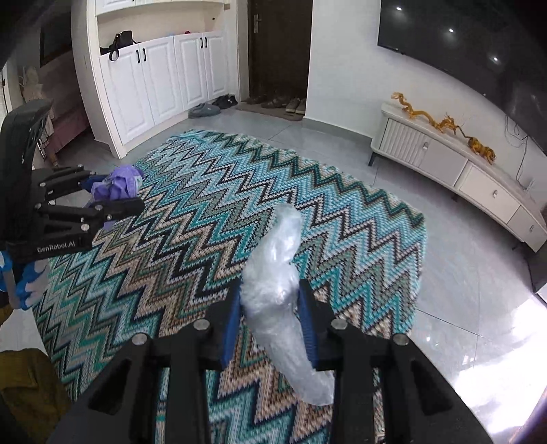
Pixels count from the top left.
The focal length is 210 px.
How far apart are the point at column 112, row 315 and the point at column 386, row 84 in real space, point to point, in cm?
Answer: 163.2 cm
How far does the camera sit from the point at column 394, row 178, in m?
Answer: 1.153 m
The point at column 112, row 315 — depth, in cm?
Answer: 18.9 cm
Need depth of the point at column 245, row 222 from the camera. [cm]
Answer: 28.8 cm
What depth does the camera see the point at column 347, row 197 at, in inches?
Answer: 12.3 in
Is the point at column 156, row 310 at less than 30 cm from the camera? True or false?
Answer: true
